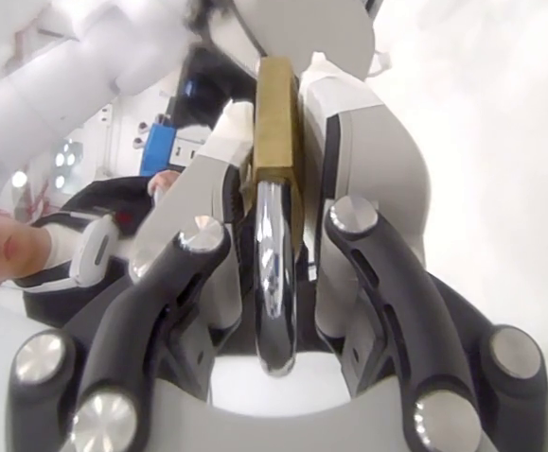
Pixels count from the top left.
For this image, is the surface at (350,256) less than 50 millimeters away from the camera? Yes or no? no
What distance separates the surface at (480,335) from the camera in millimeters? 79 millimeters
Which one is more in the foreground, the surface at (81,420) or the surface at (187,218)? the surface at (81,420)
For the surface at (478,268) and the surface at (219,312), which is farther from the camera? the surface at (478,268)
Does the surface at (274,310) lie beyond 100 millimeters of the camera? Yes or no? no
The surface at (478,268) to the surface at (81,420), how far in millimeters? 292 millimeters
